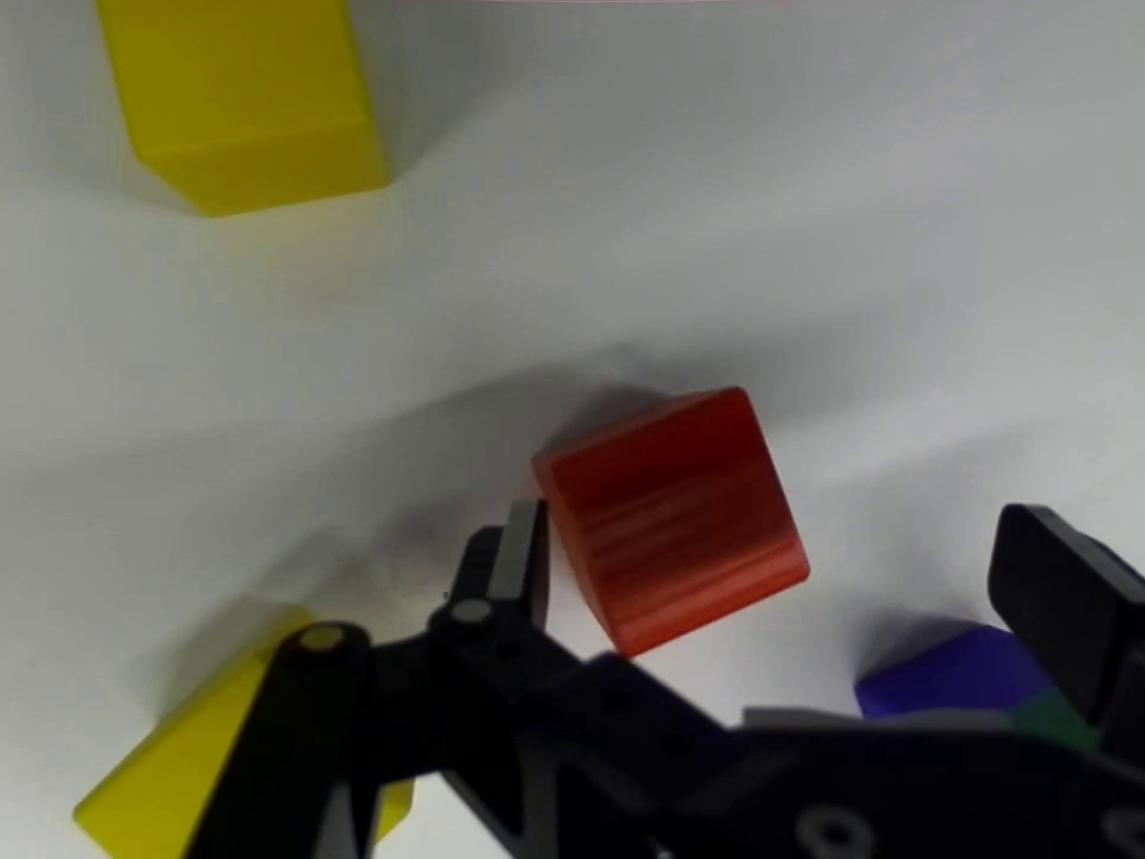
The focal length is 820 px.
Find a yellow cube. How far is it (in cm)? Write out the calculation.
Position in the image: (245, 99)
Opposite edges: (125, 114), (361, 73)
Apparent size = √((361 − 125)² + (114 − 73)²) = 240 px
True size ≈ 4.9 cm
Distance from the camera = focal length × true size ÷ apparent size = 820 × 4.9 ÷ 240 = 16.7 cm
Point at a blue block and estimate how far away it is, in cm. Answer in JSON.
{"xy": [977, 672], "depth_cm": 23.2}
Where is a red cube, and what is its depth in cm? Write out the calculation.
Position in the image: (663, 493)
Opposite edges: (572, 561), (776, 476)
Apparent size = √((776 − 572)² + (561 − 476)²) = 221 px
True size ≈ 5.3 cm
Distance from the camera = focal length × true size ÷ apparent size = 820 × 5.3 ÷ 221 = 19.7 cm
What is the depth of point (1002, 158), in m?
0.261
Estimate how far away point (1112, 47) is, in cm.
26.9
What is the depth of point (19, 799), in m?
0.210
